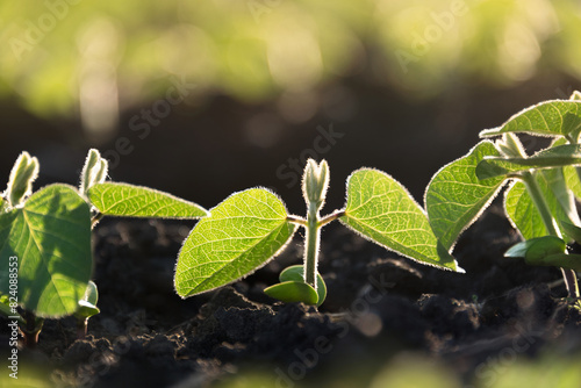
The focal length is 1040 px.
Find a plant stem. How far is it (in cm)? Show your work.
Location: (311, 245)
Edge pixels: (310, 285), (314, 203)
Span in pixels = √((314 - 310)² + (285 - 203)²) = 82 px
True span ≈ 2.6 cm
Depth = focal length · true span / span in pixels = 1040 · 2.6 / 82 = 33.0 cm
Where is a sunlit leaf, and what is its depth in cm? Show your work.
Location: (141, 202)
Edge pixels: (88, 194), (207, 213)
Span in pixels = √((207 - 88)² + (213 - 194)²) = 121 px
True span ≈ 3.6 cm
Depth = focal length · true span / span in pixels = 1040 · 3.6 / 121 = 30.9 cm
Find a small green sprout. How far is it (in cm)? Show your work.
Location: (274, 229)
Edge pixels: (179, 254), (423, 213)
Span in pixels = √((423 - 179)² + (254 - 213)²) = 247 px
True span ≈ 8.0 cm
Depth = focal length · true span / span in pixels = 1040 · 8.0 / 247 = 33.7 cm
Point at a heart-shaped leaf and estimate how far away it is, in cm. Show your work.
Location: (232, 242)
Edge pixels: (176, 286), (282, 203)
Span in pixels = √((282 - 176)² + (286 - 203)²) = 135 px
True span ≈ 4.4 cm
Depth = focal length · true span / span in pixels = 1040 · 4.4 / 135 = 33.9 cm
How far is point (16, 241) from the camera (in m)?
0.297
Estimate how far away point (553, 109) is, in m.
0.315
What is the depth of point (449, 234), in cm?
32.6
